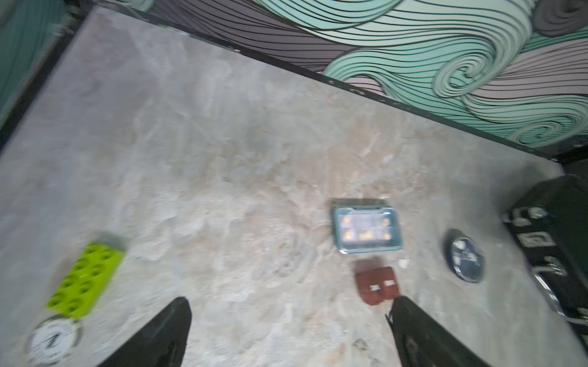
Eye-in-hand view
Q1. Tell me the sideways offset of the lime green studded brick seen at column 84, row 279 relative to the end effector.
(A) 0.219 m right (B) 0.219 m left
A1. (B)

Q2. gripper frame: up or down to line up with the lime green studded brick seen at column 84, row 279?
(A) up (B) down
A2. (B)

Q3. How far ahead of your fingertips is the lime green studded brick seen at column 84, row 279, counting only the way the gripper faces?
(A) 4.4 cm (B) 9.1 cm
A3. (B)

